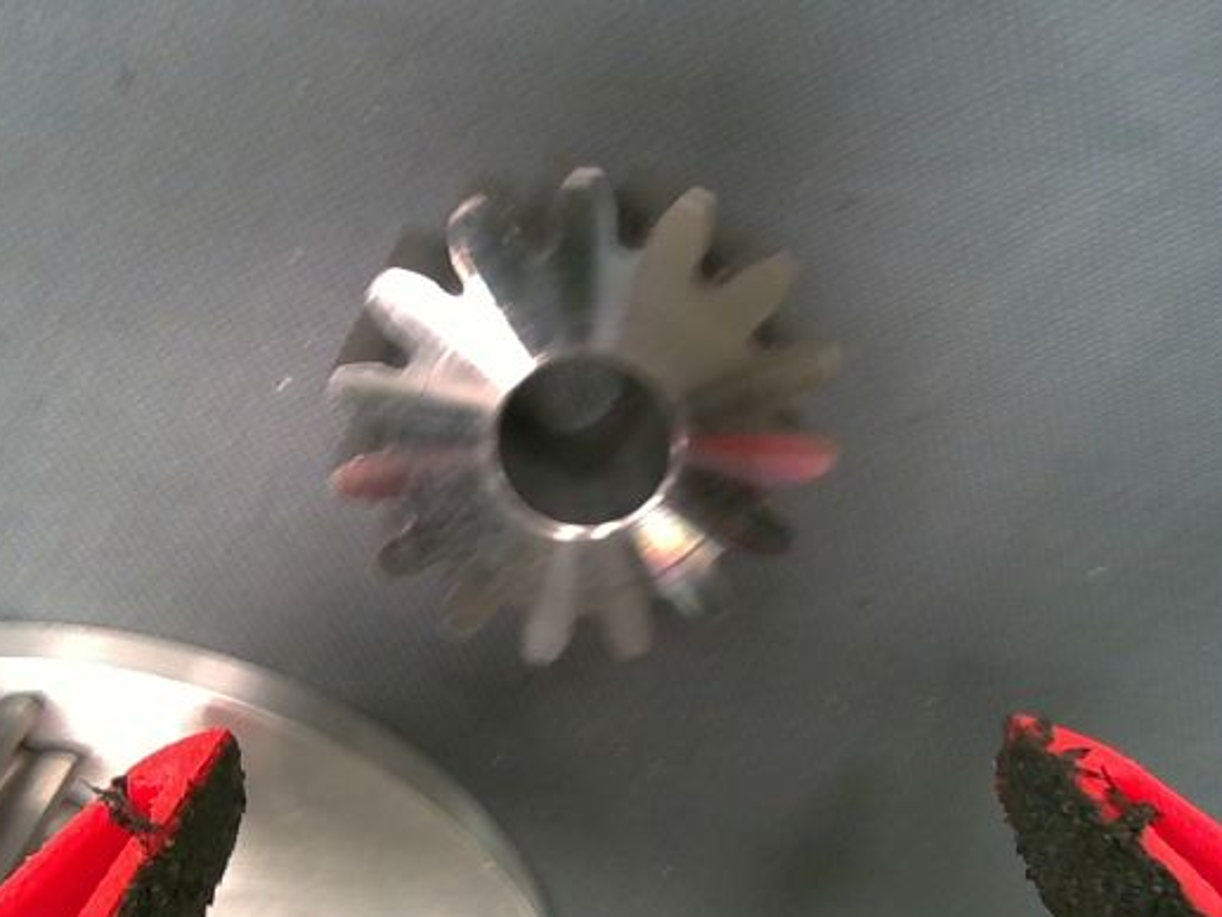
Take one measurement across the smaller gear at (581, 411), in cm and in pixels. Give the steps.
Real size ≈ 4.7 cm
Endpoints: (394, 573), (756, 262)
Size in the image = √((756 - 394)² + (573 - 262)²) = 477 px
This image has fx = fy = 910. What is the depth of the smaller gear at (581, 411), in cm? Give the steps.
Distance from the camera = focal length · real size / size in the image = 910 · 4.7 / 477 = 9.0 cm
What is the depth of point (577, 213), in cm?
7.5
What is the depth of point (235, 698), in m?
0.106
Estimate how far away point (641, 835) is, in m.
0.128
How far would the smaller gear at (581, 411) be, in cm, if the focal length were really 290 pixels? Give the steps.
Distance from the camera = focal length · real size / size in the image = 290 · 4.7 / 477 = 2.9 cm
